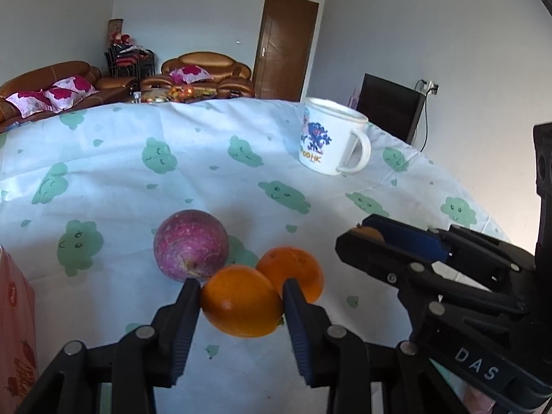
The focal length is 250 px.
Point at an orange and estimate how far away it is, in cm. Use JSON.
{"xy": [240, 300], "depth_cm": 10.5}
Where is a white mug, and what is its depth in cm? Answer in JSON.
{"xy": [332, 128], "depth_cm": 29.8}
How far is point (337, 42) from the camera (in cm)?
243.3
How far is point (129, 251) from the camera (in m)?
0.185
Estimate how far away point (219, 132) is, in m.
0.347
